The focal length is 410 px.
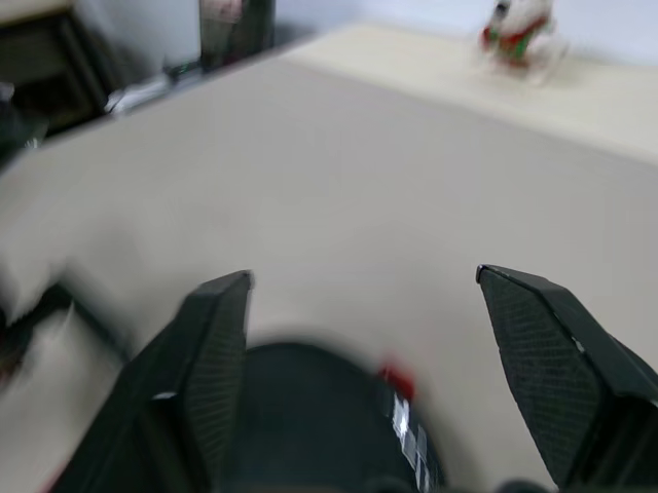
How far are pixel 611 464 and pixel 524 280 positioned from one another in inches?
1.36

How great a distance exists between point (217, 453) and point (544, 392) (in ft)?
0.20

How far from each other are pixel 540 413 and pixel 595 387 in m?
0.02

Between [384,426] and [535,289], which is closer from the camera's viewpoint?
[535,289]

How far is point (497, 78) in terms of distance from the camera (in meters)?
0.50

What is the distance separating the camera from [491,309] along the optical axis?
0.10m

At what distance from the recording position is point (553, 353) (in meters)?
0.07

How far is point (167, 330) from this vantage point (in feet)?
0.23

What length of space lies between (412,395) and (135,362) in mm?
166

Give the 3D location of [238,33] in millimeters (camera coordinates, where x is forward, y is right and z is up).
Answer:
(888, -189, 471)

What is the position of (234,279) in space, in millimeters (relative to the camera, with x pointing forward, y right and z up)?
(91, -20, -8)

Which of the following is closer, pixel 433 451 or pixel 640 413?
pixel 640 413

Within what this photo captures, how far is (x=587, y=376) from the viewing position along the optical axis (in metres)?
0.06

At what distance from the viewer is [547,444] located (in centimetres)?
7.3

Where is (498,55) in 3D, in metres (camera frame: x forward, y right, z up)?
(0.545, 0.237, 0.259)

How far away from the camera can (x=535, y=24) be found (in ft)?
1.57

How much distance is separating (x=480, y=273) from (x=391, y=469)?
11.7cm

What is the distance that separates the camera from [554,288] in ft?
0.26

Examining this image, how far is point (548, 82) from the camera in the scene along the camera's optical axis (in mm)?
483
